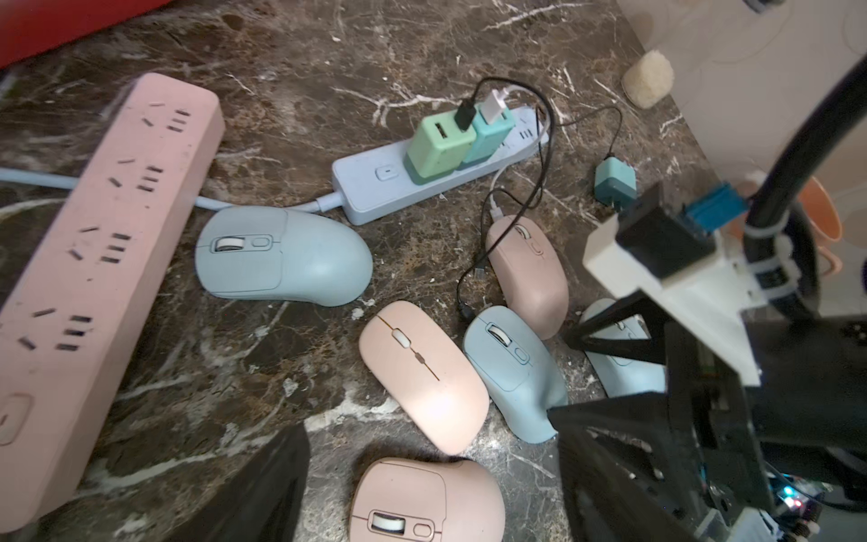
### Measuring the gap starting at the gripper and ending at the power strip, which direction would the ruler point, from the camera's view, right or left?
left

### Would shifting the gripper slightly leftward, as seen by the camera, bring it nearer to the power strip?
yes

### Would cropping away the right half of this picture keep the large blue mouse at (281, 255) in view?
yes

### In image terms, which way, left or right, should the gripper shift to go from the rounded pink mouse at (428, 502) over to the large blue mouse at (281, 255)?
left

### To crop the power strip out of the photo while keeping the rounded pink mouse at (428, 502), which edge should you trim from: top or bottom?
top

